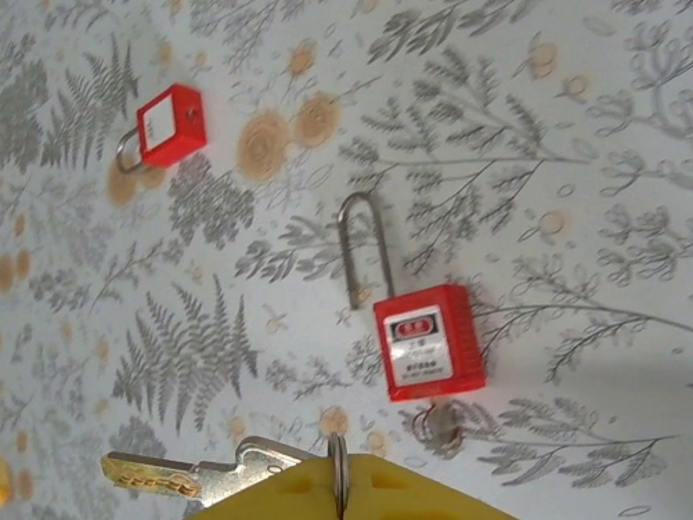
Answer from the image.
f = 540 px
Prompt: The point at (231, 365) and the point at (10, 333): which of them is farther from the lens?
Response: the point at (10, 333)

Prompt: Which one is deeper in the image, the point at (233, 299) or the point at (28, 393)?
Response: It would be the point at (28, 393).

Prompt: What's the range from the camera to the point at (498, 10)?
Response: Somewhere near 23.8cm.

